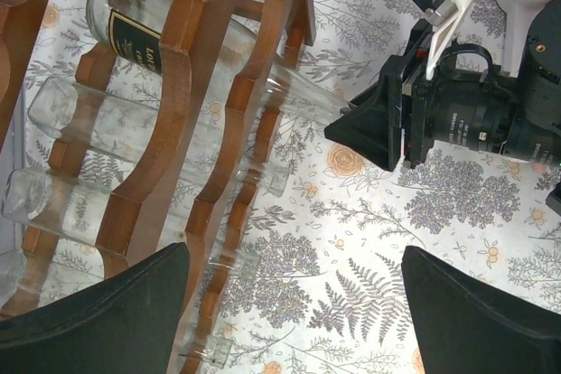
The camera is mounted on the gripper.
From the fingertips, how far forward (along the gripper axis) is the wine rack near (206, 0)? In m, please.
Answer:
0.105 m.
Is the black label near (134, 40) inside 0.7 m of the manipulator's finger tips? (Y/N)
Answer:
Y.
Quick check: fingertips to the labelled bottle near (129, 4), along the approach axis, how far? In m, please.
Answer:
0.289 m.
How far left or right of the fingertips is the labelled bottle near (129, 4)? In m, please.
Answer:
0.159 m to the left.
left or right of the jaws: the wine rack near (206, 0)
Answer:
Left.
